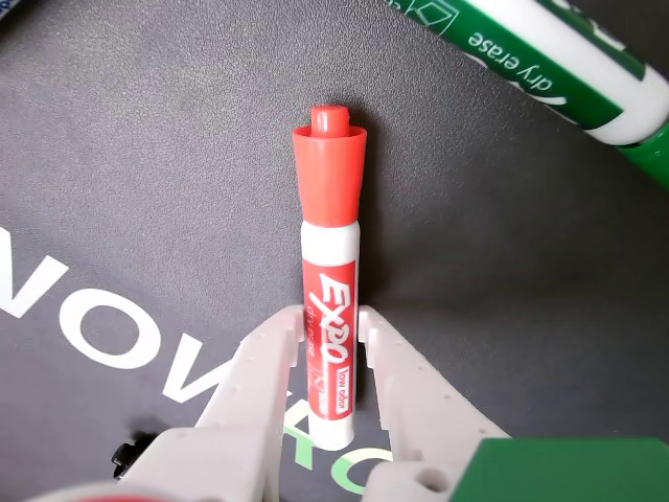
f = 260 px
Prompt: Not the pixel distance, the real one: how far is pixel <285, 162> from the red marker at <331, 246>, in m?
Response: That's roughly 0.03 m.

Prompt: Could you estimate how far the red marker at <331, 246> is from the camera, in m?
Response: Estimated at 0.08 m.

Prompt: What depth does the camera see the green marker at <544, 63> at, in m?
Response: Roughly 0.06 m from the viewpoint.

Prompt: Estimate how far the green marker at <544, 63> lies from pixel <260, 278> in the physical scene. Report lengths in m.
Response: Straight line: 0.10 m.

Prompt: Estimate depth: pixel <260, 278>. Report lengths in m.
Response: Roughly 0.10 m from the viewpoint.

